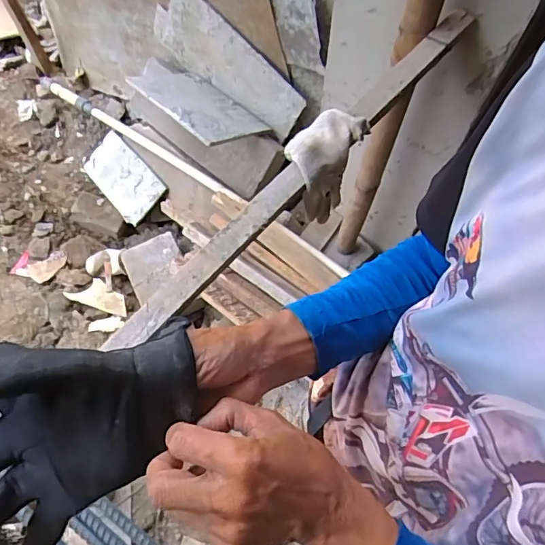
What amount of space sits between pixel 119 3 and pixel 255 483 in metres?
1.814

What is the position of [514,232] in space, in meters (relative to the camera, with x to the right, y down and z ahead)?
(0.140, -0.023, 0.274)

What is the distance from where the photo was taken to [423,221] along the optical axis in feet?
1.376

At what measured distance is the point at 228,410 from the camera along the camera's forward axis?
0.348 m

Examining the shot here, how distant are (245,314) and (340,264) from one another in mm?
336

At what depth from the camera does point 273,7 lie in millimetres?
1268

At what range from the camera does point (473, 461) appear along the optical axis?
32.8 cm

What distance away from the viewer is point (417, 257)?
0.468m

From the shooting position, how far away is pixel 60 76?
6.529 feet

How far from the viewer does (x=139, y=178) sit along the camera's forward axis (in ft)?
5.666

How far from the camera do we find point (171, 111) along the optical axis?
4.535 feet

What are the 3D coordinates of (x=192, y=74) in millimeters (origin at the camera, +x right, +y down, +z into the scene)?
(-272, -675, 1615)

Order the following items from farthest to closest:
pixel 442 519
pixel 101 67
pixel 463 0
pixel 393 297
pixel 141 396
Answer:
1. pixel 101 67
2. pixel 463 0
3. pixel 393 297
4. pixel 442 519
5. pixel 141 396

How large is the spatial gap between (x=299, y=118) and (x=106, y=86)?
901mm

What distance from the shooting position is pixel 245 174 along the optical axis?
1560 millimetres

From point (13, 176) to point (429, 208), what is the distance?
1805 mm

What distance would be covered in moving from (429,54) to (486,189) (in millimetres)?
547

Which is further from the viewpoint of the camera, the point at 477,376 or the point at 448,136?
the point at 448,136

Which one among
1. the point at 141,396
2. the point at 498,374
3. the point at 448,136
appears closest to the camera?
the point at 498,374

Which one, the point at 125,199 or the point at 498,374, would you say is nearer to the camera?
the point at 498,374

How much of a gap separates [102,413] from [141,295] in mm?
1331

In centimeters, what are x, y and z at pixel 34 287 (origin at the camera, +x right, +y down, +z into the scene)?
(-81.4, 5.0, 162.3)
